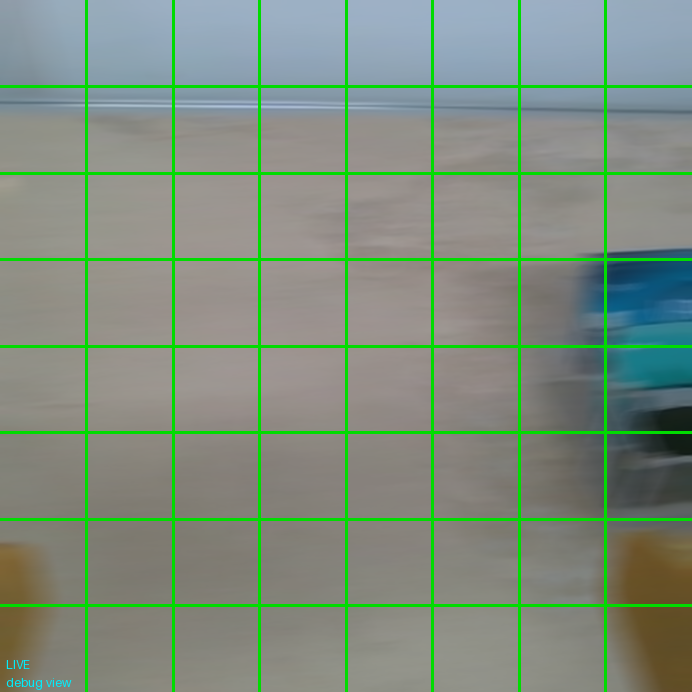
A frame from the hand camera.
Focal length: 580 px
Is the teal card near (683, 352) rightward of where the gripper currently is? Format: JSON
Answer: {"answer": true}
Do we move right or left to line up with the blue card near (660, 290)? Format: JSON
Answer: {"answer": "right"}
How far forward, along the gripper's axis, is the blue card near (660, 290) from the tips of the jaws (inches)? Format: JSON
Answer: {"answer_in": 8.5}
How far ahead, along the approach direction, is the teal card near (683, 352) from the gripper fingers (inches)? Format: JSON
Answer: {"answer_in": 7.6}
